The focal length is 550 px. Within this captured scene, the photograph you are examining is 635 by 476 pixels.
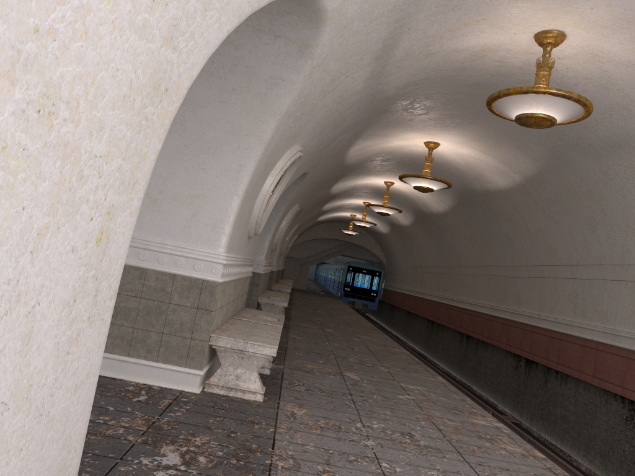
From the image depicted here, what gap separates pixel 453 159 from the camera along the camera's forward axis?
36.5 feet

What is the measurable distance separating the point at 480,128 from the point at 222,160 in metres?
5.50

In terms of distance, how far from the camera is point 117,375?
4.74 meters

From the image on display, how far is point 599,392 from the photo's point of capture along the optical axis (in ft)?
28.3

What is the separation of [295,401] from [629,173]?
5.33 metres

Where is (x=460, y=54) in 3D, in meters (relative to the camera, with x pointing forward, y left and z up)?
(6.12, -1.59, 2.04)

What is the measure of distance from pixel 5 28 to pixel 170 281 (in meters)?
3.93

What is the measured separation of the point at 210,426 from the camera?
3.92m

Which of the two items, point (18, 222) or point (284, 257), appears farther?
point (284, 257)

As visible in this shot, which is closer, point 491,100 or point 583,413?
point 491,100

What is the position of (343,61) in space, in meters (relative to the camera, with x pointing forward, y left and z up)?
(4.77, -0.22, 1.54)

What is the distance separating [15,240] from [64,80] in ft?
1.28

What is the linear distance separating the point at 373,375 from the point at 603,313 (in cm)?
408

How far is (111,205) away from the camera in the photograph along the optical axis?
1815 millimetres

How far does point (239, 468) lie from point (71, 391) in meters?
1.70

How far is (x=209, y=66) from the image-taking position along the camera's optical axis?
4.28 meters

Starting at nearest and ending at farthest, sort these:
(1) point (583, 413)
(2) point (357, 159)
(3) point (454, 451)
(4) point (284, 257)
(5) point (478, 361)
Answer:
(3) point (454, 451), (1) point (583, 413), (2) point (357, 159), (5) point (478, 361), (4) point (284, 257)

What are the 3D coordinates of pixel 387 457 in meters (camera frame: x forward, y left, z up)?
(3.99, -0.51, -1.60)

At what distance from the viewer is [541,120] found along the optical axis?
212 inches

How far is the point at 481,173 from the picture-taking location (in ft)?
36.3

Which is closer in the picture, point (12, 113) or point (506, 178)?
point (12, 113)

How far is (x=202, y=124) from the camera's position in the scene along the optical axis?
15.3ft

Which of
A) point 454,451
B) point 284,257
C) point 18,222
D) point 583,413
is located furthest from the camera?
point 284,257
